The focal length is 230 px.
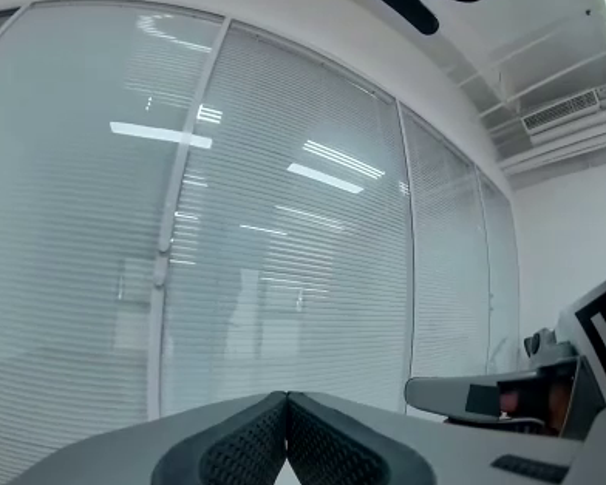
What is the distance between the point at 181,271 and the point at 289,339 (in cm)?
42.8

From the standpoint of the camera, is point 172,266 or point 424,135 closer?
point 172,266

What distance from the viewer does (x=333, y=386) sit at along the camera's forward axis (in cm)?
81.0

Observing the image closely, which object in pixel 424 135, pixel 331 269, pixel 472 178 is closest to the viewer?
pixel 331 269

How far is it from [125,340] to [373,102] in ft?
5.407

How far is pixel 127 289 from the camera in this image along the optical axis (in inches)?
21.41

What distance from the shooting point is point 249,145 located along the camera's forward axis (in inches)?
33.20

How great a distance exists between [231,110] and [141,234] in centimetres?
57.4

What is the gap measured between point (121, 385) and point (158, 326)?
0.211 metres

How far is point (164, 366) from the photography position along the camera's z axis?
548 millimetres

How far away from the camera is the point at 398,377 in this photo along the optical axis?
0.995 metres

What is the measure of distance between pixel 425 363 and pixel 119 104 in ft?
5.887

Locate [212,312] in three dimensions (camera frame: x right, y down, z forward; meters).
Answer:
(-0.277, 0.212, 0.657)

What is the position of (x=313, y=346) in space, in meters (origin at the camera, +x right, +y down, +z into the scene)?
(0.041, 0.382, 0.802)

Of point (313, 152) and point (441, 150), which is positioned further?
point (441, 150)

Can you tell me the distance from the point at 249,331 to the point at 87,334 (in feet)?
1.610

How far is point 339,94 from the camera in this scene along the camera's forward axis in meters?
1.170

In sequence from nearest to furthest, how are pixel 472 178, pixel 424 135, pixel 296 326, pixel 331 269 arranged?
pixel 296 326
pixel 331 269
pixel 424 135
pixel 472 178

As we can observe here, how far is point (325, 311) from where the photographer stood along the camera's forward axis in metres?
0.857

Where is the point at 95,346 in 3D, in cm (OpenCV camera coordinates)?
(-57.5, 27.1, 46.0)

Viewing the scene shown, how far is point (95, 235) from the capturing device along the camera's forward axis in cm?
52.8

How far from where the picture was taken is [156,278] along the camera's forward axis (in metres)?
0.588

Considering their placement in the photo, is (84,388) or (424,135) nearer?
(84,388)
